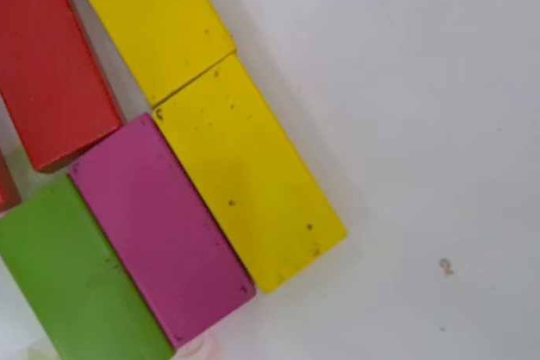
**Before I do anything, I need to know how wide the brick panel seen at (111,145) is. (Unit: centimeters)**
roughly 2.9 cm

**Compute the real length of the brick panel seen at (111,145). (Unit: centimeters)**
roughly 5.9 cm

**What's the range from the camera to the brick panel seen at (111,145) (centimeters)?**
roughly 15.4 cm

